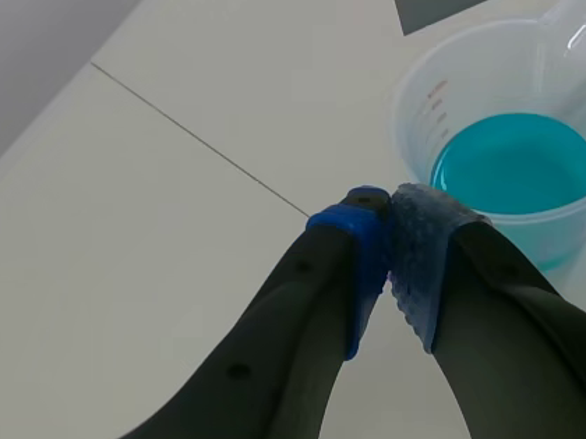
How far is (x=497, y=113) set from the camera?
275mm

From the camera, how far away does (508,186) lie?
25.5 cm

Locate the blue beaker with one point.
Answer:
(525,160)

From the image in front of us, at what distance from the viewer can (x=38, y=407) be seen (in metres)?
0.352

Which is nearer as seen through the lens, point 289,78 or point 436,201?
point 436,201

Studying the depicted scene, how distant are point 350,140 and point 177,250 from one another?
130 millimetres

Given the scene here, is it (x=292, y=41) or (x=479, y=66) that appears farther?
(x=292, y=41)

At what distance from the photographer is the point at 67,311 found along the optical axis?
37.3cm

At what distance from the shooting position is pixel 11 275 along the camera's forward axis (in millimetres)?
406

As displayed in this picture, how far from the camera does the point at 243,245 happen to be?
33.9cm

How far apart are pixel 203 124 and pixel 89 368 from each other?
6.84 inches

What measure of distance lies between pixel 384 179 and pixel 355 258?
0.233 meters

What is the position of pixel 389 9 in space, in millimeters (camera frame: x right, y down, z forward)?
(66, -145, 365)

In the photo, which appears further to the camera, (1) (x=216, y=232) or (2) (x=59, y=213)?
(2) (x=59, y=213)

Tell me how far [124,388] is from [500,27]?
284 mm

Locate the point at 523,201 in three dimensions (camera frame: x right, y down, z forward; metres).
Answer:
(0.108, -0.008, 0.249)

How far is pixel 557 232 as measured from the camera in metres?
0.248

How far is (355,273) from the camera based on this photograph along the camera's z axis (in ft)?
0.296
